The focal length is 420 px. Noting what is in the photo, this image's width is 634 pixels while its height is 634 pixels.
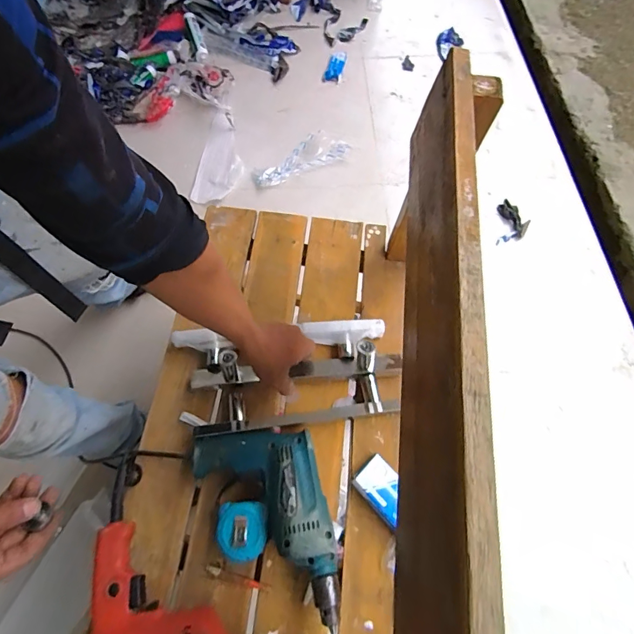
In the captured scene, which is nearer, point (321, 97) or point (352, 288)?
point (352, 288)

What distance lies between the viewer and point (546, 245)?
1274 millimetres

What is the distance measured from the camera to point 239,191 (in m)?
1.302

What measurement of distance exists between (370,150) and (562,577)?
1183 millimetres

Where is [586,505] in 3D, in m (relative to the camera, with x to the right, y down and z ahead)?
(0.581, 0.395, 1.030)

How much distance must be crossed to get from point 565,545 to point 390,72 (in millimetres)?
1469

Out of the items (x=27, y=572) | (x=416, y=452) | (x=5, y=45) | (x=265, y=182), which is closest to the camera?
(x=5, y=45)

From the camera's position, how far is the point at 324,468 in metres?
0.634

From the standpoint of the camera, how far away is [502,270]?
3.976 feet

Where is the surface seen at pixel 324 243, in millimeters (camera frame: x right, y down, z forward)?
(11, -141, 763)

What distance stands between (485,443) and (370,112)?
4.529 feet

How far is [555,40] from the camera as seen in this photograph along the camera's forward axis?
1.684 metres

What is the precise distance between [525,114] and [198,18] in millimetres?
1283

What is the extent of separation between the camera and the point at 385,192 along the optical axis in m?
1.290

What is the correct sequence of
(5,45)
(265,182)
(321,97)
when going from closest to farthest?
(5,45), (265,182), (321,97)

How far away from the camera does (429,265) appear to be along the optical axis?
1.350 ft

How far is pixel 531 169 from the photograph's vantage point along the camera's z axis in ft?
4.492

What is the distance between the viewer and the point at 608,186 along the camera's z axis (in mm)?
1455

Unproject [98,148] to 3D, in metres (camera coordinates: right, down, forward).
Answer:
(-0.142, -0.111, 0.252)

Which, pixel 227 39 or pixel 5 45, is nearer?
pixel 5 45

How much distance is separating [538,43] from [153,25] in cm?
157.4

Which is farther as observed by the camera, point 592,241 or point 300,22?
point 300,22

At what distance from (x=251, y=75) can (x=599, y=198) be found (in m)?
1.316
